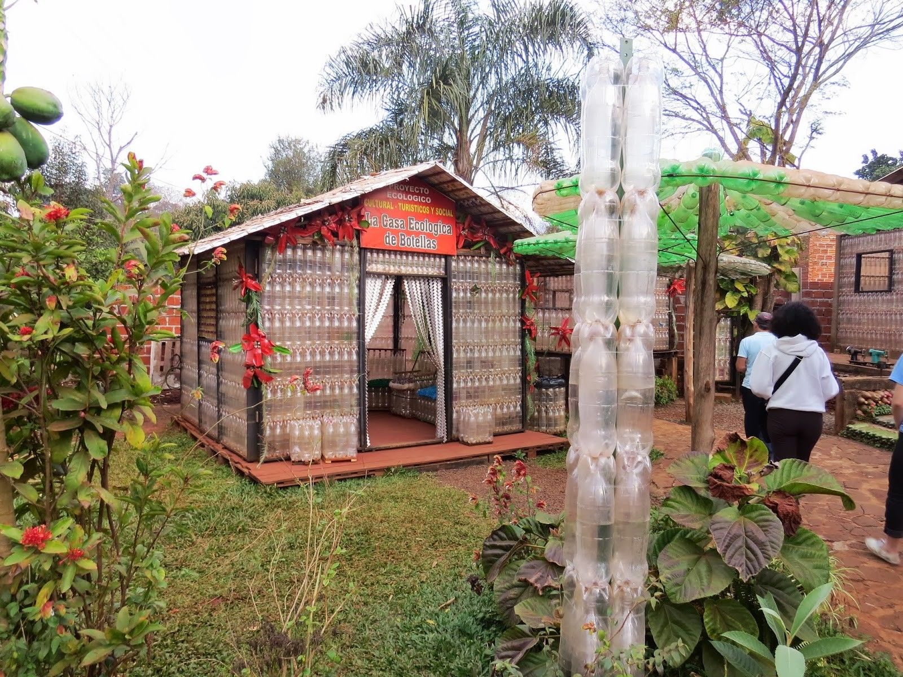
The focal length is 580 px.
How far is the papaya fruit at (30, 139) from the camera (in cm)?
154.6
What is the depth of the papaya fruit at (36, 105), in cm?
150.8
